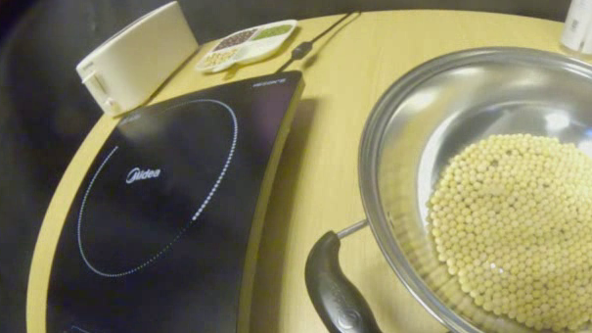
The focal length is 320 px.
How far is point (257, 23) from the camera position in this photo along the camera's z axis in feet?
2.014

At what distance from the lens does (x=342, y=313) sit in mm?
118

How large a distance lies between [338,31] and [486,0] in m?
0.286

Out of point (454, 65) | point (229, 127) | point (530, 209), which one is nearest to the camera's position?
point (530, 209)

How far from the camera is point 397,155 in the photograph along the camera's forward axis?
21.0cm

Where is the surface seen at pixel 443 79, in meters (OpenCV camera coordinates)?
(0.113, -0.086, 0.232)

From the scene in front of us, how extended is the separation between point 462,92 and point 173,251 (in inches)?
10.50

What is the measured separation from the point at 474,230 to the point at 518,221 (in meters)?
0.036

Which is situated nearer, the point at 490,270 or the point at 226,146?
the point at 490,270

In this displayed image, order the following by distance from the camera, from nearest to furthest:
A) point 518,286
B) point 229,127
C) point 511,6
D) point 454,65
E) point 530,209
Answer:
point 518,286 → point 530,209 → point 454,65 → point 229,127 → point 511,6

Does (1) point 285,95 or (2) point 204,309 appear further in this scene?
(1) point 285,95

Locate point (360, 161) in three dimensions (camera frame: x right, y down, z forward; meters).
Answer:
(0.036, -0.003, 0.176)

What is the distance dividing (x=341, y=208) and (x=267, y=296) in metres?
0.098

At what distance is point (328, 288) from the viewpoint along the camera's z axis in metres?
0.127

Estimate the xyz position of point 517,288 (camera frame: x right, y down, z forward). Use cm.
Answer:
(13.7, 8.7, 14.7)

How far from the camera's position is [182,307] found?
0.176m

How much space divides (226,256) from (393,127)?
0.148 meters

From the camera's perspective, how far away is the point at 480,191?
20.7cm

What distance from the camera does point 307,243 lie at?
23.8cm

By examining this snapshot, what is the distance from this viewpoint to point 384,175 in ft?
0.600

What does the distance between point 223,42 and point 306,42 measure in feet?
0.791

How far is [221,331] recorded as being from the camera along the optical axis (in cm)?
15.7

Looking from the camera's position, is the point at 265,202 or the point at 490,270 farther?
the point at 265,202
